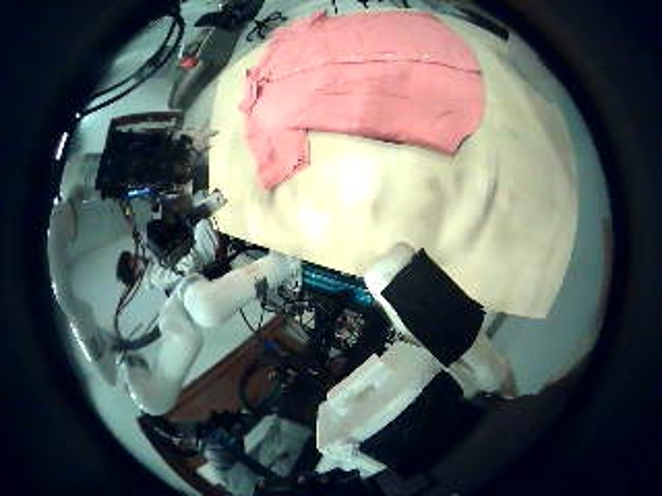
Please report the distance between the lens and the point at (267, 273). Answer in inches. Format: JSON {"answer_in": 15.9}
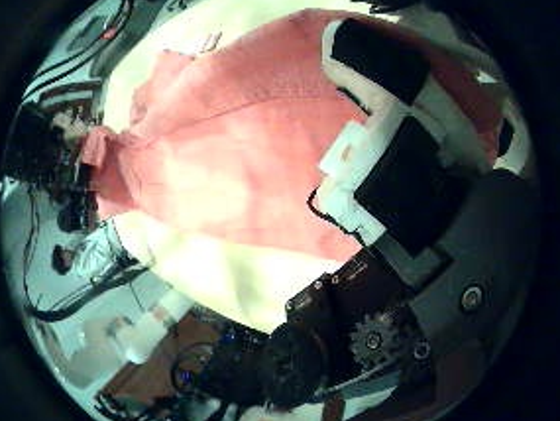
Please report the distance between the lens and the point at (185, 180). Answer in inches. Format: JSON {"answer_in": 8.5}
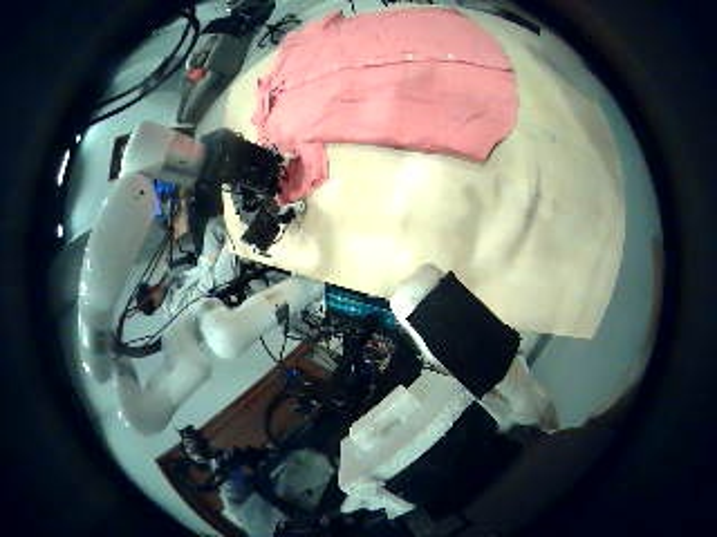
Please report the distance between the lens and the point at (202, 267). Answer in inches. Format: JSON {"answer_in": 42.2}
